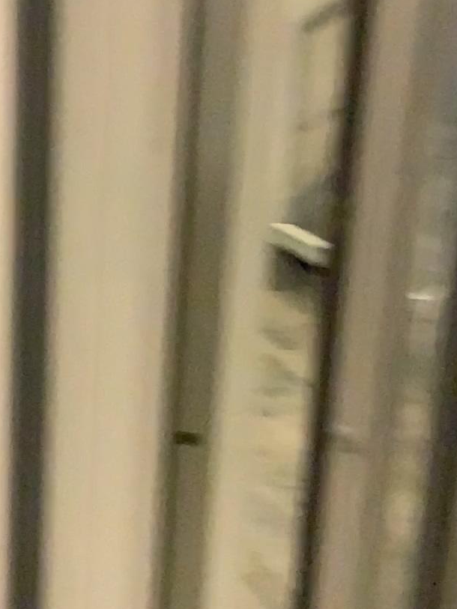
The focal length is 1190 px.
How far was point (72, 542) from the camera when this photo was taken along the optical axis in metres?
1.42

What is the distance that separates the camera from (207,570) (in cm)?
100

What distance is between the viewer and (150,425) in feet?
4.85

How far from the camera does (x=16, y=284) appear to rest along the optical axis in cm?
128
